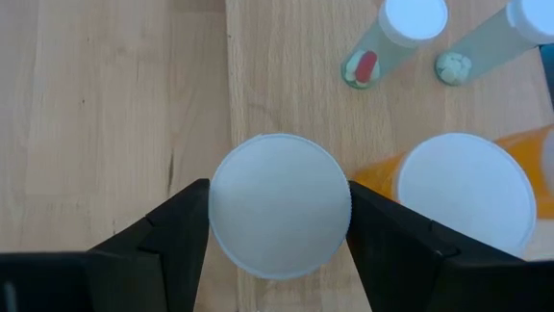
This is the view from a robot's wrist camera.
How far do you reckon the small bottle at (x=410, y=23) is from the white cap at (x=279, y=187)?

Best guess: 8.8cm.

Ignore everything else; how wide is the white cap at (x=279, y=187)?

It's about 4.4cm across.

